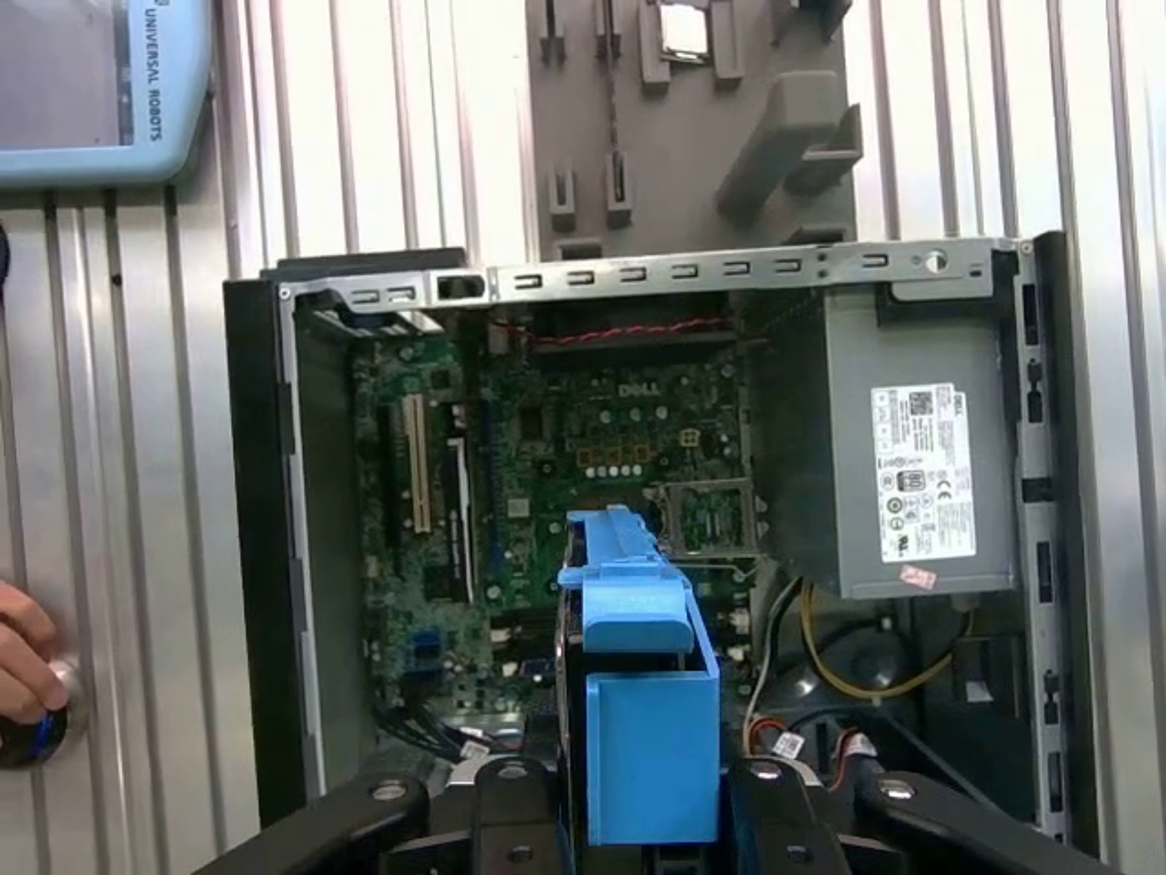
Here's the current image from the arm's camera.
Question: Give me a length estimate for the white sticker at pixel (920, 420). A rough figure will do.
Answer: 3 inches.

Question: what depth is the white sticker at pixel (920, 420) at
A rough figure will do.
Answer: 13 inches.

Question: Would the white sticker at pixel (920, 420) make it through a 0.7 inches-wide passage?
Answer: No.

